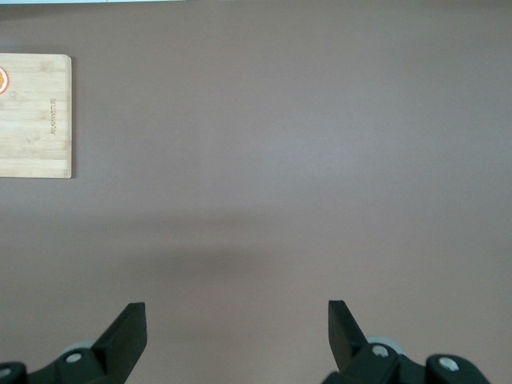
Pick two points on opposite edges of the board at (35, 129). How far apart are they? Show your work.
Physical span ~ 23.7 cm
Edges: (35, 177), (36, 54)
Span in the image = sqrt((36 - 35)**2 + (177 - 54)**2) = 123 px
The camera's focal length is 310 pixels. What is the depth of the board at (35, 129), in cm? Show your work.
Depth = focal length * physical span / span in the image = 310 * 23.7 / 123 = 59.7 cm
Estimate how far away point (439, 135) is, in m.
0.591
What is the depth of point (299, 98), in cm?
59.6
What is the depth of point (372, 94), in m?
0.591
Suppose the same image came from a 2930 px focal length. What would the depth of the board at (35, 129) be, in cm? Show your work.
Depth = focal length * physical span / span in the image = 2930 * 23.7 / 123 = 564.6 cm
